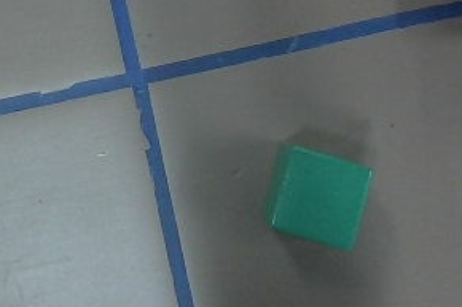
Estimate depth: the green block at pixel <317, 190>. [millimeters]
421 millimeters.

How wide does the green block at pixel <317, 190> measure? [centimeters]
5.2 centimeters.

